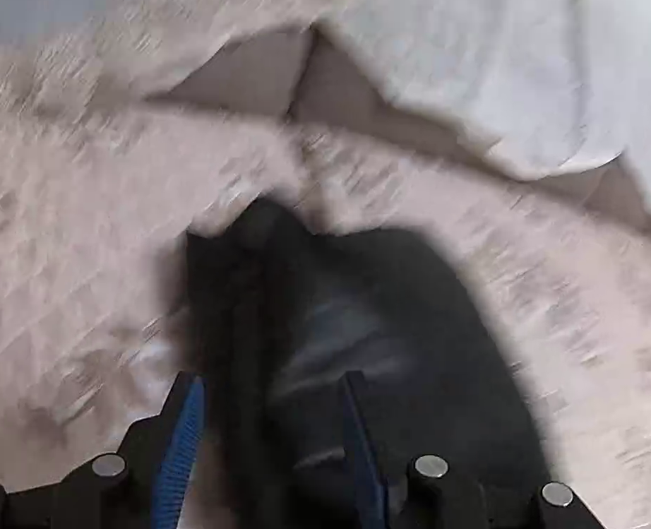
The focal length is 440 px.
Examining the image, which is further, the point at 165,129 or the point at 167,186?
the point at 165,129

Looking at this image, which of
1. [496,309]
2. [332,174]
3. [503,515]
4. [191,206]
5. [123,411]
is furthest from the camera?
[332,174]

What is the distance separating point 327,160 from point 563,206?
1.860ft

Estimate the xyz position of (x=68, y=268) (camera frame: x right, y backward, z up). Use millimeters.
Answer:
(-171, -254, -2)

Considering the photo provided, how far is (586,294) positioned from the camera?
0.54 meters

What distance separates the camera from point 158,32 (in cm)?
38.4

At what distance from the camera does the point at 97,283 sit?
0.26 meters

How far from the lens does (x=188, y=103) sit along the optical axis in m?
0.47

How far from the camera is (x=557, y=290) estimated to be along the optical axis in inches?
20.01

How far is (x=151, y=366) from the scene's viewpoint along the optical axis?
0.23 meters

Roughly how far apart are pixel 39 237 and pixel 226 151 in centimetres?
23.3

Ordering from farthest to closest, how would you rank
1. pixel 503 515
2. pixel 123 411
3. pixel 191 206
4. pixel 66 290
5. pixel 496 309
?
1. pixel 496 309
2. pixel 191 206
3. pixel 66 290
4. pixel 123 411
5. pixel 503 515

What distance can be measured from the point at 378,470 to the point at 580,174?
90.4cm

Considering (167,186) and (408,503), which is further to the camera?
(167,186)

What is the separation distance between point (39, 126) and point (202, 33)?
201 mm

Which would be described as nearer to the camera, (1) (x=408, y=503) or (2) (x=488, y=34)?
(1) (x=408, y=503)

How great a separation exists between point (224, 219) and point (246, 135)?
0.18 meters

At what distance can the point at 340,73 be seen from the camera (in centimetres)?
53.9

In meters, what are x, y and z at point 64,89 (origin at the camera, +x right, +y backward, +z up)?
(-0.267, -0.366, 0.187)

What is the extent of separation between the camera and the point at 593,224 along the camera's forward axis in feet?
2.70

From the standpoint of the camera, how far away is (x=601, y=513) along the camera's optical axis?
0.887 ft

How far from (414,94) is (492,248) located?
0.23m

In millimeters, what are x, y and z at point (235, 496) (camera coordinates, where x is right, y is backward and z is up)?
(-42, -190, -116)
